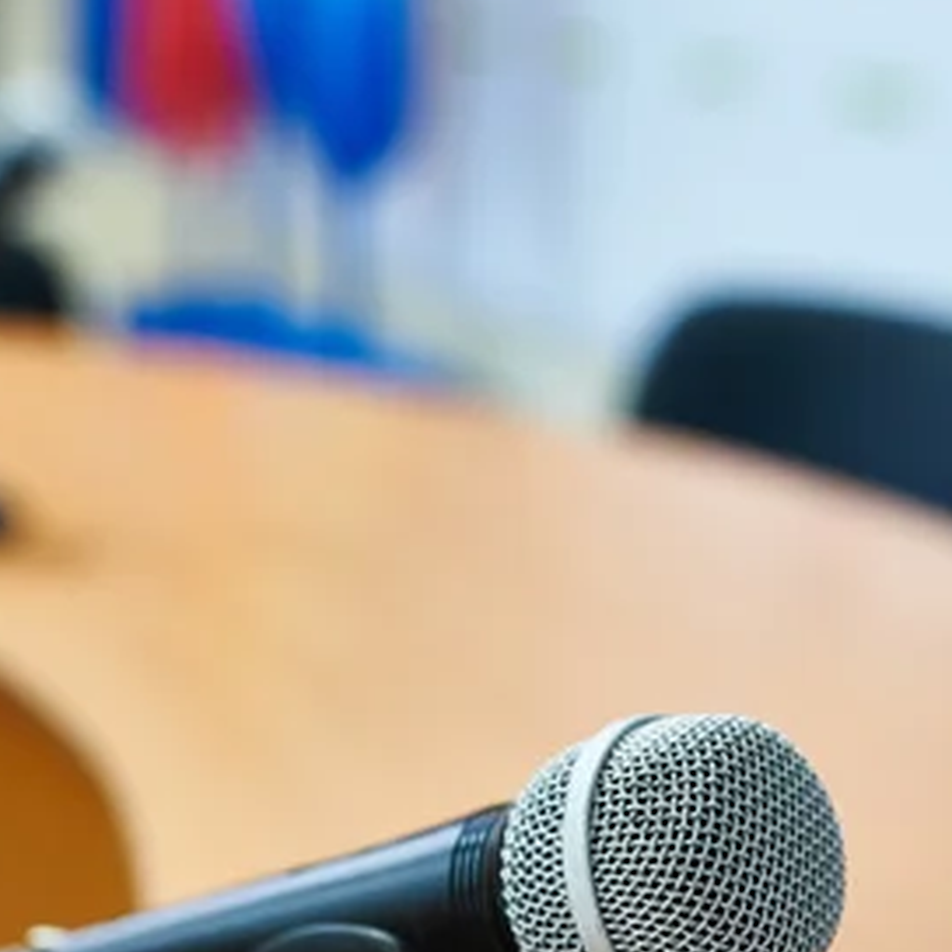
Input: Report the depth value at the silver mesh windscreen seen at (x=677, y=873). Tell me briefly.
Output: Roughly 517 millimetres.
